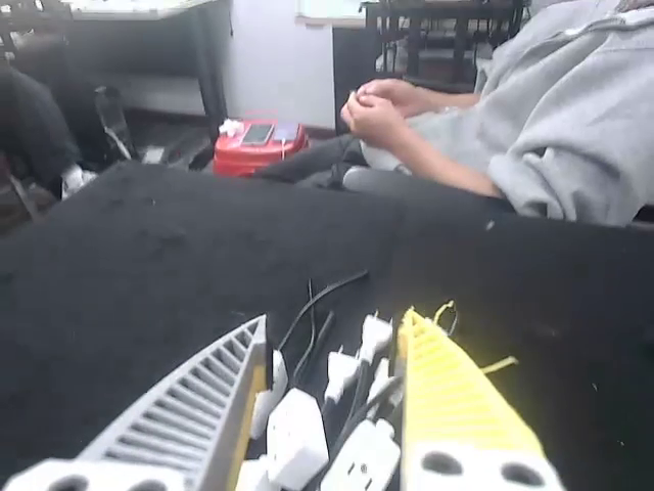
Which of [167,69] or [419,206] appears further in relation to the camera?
[167,69]

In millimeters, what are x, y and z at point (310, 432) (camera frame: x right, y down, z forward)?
(-3, 111, 269)

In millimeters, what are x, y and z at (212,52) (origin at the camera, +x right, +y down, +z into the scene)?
(-462, -833, 2093)

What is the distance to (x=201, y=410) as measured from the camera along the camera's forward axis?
0.09 m

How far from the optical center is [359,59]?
1.83 meters

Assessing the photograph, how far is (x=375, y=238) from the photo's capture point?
1.470 feet

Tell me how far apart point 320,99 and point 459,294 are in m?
1.89

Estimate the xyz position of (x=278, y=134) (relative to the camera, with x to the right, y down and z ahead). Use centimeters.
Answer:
(-13.4, -38.1, 169.8)

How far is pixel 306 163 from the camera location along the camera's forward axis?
0.84 metres

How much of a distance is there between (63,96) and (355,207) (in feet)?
5.44

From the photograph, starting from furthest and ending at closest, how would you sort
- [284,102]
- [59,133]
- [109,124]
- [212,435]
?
1. [284,102]
2. [109,124]
3. [59,133]
4. [212,435]

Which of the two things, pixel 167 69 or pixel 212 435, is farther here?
pixel 167 69

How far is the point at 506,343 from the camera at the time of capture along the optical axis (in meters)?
0.34

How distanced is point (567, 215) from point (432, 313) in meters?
0.21

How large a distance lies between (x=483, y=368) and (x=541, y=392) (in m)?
0.04

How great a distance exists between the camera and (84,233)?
0.48m

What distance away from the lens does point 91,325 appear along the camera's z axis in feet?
1.24

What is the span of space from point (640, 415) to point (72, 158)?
157.2 centimetres

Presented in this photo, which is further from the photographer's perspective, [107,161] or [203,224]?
[107,161]

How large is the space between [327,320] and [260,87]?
2.01m

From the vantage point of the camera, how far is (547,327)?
0.35 m

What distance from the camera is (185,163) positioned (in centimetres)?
198.3

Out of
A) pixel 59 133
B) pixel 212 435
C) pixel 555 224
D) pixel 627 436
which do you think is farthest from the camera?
pixel 59 133
